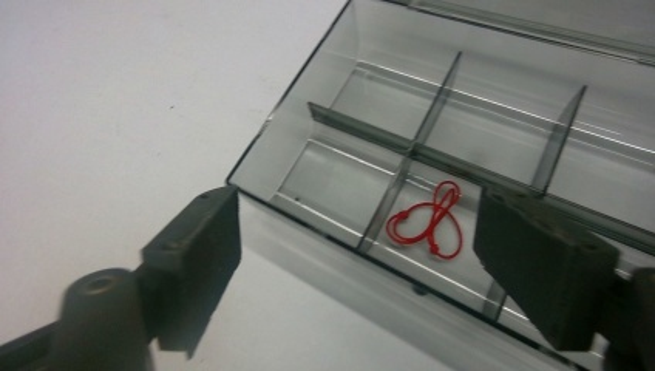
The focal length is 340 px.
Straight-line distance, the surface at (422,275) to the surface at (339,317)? approx. 0.044 m
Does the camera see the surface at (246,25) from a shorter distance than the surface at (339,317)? no
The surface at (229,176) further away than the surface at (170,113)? no
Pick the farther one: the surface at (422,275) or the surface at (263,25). the surface at (263,25)
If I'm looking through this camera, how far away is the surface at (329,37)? approx. 0.168 m
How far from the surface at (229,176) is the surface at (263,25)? approx. 0.149 m
